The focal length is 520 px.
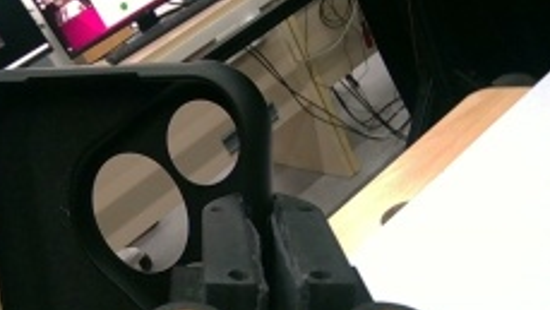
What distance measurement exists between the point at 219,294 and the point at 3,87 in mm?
103

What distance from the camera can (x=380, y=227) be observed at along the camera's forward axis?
0.560 meters

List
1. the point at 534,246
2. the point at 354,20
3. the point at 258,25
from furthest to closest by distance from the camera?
the point at 354,20 > the point at 258,25 > the point at 534,246

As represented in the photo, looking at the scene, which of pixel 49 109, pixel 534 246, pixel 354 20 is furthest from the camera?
pixel 354 20

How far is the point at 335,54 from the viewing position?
1796 millimetres

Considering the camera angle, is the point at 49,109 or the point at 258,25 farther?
the point at 258,25

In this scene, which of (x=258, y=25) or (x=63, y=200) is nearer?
(x=63, y=200)

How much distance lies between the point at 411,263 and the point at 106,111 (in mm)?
375

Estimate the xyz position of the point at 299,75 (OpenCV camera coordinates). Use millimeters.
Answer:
(69, -250, 1729)

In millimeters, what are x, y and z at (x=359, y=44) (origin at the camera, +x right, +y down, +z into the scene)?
(273, -366, 1852)

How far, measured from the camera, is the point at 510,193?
1.612 feet

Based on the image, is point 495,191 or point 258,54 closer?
point 495,191

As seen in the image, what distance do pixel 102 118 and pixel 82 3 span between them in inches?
67.01

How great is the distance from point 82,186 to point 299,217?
74 millimetres

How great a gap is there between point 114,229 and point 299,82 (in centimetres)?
74.9

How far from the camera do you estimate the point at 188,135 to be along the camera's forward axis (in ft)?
5.100

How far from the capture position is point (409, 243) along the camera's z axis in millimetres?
487

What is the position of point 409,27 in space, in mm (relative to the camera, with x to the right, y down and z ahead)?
(363, -347, 1543)

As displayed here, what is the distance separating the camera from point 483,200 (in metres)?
0.498

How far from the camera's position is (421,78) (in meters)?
1.598

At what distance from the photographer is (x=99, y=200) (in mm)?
1422

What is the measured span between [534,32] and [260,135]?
5.406 feet

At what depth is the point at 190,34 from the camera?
1.501 meters
